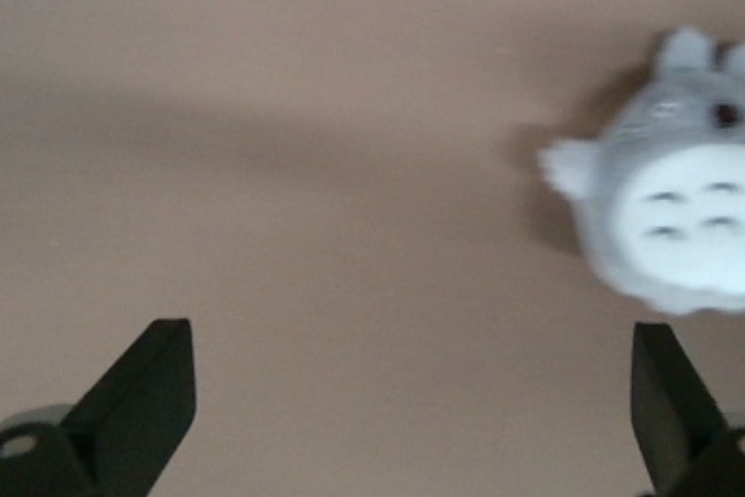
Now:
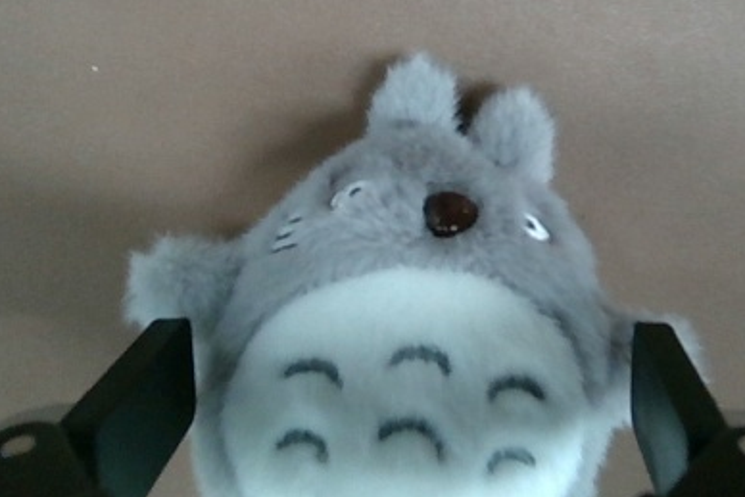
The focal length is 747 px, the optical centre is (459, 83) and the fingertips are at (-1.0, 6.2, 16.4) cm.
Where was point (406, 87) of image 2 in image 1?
[681, 47]
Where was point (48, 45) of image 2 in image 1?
[473, 40]
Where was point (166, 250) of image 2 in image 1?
[558, 146]
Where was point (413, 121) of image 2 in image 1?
[689, 67]
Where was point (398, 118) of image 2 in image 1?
[679, 65]
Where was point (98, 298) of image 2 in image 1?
[523, 174]
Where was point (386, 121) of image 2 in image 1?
[672, 68]
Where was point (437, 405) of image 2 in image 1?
[733, 211]
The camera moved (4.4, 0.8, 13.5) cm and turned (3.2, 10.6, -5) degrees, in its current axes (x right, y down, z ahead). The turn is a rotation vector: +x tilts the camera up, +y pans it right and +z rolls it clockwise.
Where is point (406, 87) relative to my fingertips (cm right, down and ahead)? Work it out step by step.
Same point in image 1: (681, 47)
Lens distortion: small
Corrected for the turn = (681, 47) rotated by (-3.2, -10.6, 5) degrees = (537, 102)
Shift in x = 537 - 406 = 131 px
Pixels from centre = 537 - 459 = 78 px
Depth = (focal length · move right - pixels from centre · move ahead) / shift = (747 · 4.4 - 78 · 13.5) / 131 = (3286.8 - 1053) / 131 = 2233.8 / 131 = 17.1 cm
Right of the camera = (x - centre x) · depth / focal length = (406 - 459) · 17.1 / 747 = -1.2 cm
Down from the camera = (y - centre y) · depth / focal length = (87 - 83) · 17.1 / 747 = 0.1 cm
From the fingertips = (right, down, depth) - fingertips = (-1.2, 0.1, 17.1) - (-1.0, 6.2, 16.4) = (-0.2, -6.1, 0.7) cm
Between the fingers? no
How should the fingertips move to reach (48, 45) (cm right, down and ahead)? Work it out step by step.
Same point in image 1: (473, 40)
Lens distortion: small
Corrected for the turn = (473, 40) rotated by (-3.2, -10.6, 5) degrees = (336, 77)
Shift in x = 336 - 48 = 288 px
Pixels from centre = 336 - 459 = -123 px
Depth = (focal length · move right - pixels from centre · move ahead) / shift = (747 · 4.4 - (-123) · 13.5) / 288 = (3286.8 - (-1660.5)) / 288 = 4947.3 / 288 = 17.2 cm
Right of the camera = (x - centre x) · depth / focal length = (48 - 459) · 17.2 / 747 = -9.5 cm
Down from the camera = (y - centre y) · depth / focal length = (45 - 83) · 17.2 / 747 = -0.9 cm
From the fingertips = (right, down, depth) - fingertips = (-9.5, -0.9, 17.2) - (-1.0, 6.2, 16.4) = (-8.5, -7.1, 0.8) cm
Between the fingers? no
